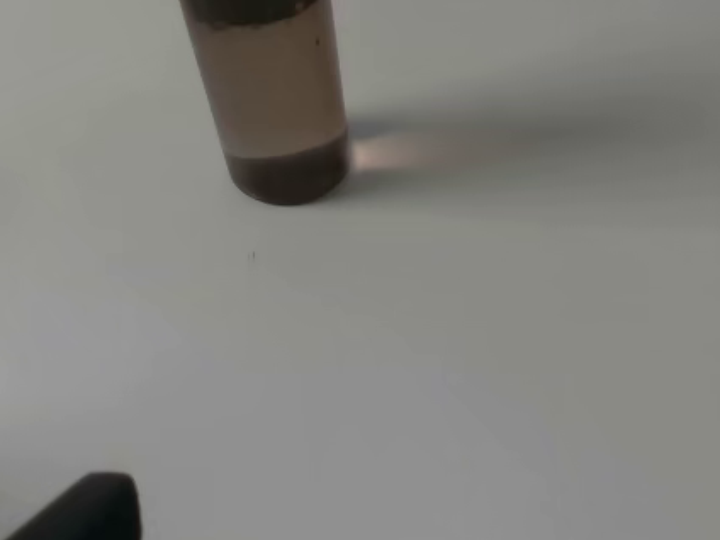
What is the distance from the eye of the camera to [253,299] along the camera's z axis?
1.538ft

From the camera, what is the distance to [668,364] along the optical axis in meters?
0.432

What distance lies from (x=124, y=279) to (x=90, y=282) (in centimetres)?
1.5

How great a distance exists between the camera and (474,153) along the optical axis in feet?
1.725

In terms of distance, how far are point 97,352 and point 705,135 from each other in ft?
1.039

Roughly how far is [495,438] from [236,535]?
0.348ft

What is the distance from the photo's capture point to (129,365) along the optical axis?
44.9 centimetres

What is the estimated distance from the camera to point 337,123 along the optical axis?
490 mm

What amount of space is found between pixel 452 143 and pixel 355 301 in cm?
11.5

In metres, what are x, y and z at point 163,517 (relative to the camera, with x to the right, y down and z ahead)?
(-0.073, 0.093, 0.401)

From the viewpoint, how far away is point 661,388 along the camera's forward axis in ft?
1.392

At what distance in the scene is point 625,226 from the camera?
1.593ft

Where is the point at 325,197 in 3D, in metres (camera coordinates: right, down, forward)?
(-0.017, -0.035, 0.509)

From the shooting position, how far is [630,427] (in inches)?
16.27
